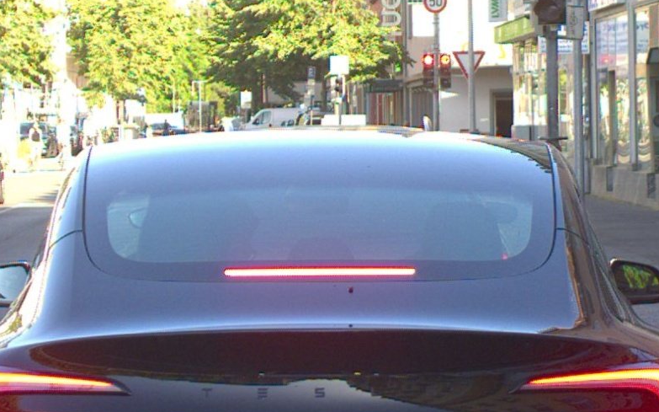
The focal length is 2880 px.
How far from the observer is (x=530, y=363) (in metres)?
5.72

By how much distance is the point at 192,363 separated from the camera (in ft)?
18.7

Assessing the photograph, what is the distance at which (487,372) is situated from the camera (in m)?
5.68

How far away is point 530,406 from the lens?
5757 mm
